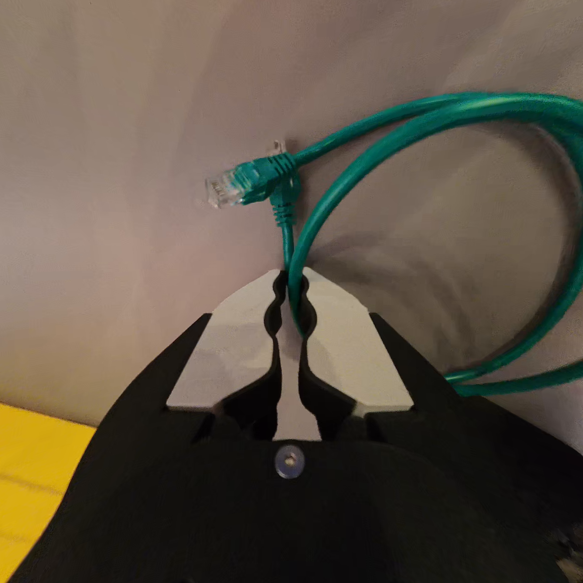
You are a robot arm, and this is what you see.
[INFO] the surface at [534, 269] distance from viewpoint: 13.1 cm.
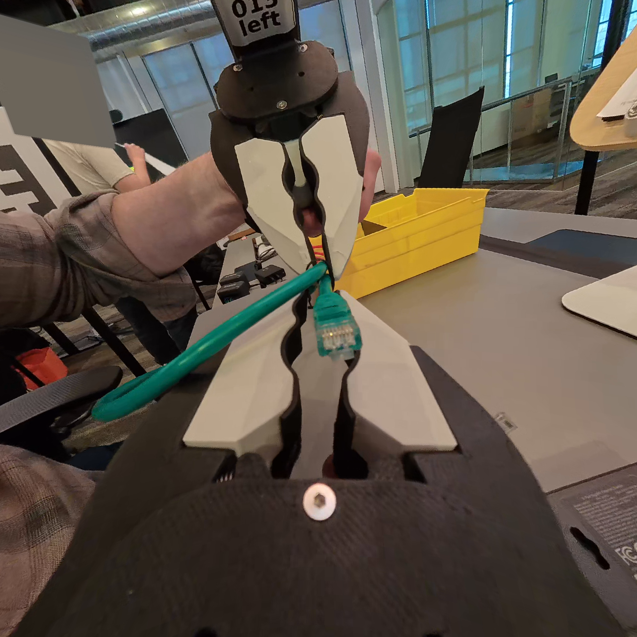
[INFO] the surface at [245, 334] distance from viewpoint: 9.8 cm.
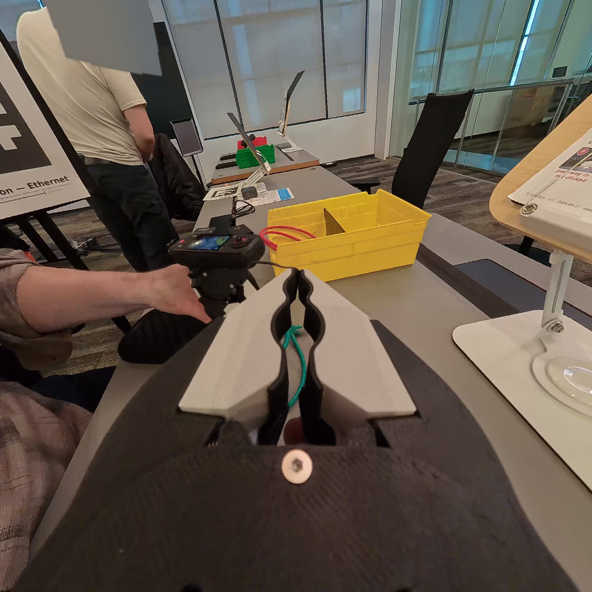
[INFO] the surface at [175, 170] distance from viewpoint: 176.6 cm.
